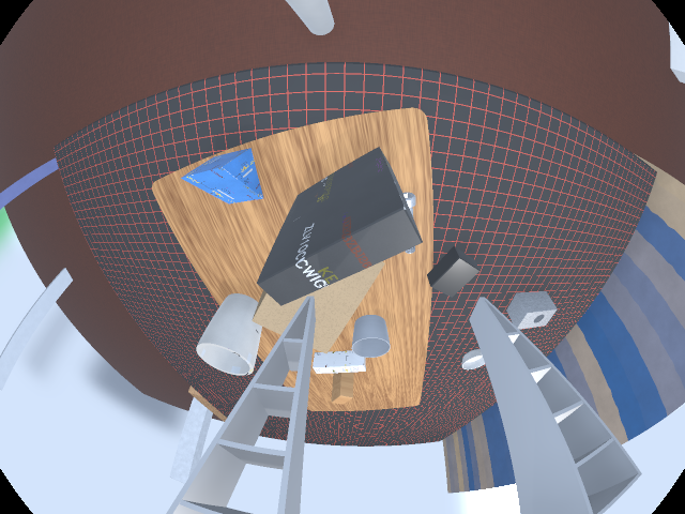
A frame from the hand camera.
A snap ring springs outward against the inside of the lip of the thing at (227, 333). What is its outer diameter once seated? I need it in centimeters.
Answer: 7
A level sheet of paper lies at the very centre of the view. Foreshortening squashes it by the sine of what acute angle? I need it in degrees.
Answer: 53
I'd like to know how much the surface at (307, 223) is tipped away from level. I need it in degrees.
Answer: 90
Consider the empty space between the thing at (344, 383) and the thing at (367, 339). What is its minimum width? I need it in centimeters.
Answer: 9
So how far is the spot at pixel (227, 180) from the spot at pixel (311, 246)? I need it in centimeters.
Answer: 12
